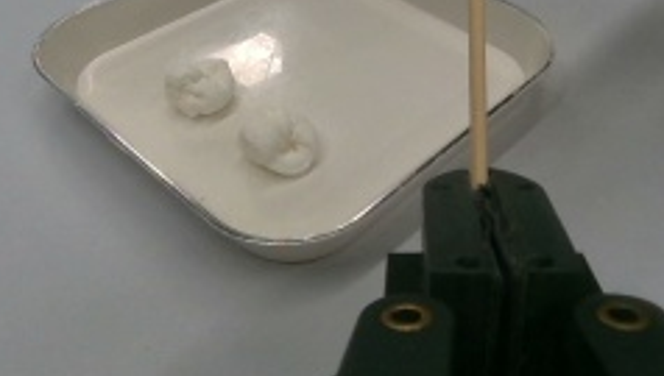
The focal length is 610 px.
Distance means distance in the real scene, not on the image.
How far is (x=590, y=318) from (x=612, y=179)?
150mm

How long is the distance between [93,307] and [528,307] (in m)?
0.138

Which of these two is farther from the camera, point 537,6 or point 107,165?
point 537,6

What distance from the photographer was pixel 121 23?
0.253 metres

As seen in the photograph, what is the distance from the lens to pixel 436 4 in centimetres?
26.1

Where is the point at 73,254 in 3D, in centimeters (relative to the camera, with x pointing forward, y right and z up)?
(18.9, -7.5, -2.0)

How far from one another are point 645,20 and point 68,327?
0.847ft

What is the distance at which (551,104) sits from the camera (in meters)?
0.226

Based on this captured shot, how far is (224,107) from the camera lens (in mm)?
228

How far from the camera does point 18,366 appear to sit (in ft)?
0.544

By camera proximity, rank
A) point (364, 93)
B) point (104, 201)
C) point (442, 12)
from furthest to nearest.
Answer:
point (442, 12) > point (364, 93) > point (104, 201)

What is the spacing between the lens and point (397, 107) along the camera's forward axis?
22.4cm

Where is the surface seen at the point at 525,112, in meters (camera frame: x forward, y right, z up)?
(0.223, 0.074, 0.029)

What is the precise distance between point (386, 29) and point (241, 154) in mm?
92

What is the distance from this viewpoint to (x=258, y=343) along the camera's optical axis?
0.542ft

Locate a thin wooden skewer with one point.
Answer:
(472, 20)

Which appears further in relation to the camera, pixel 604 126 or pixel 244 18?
pixel 244 18

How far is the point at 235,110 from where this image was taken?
22.7 centimetres
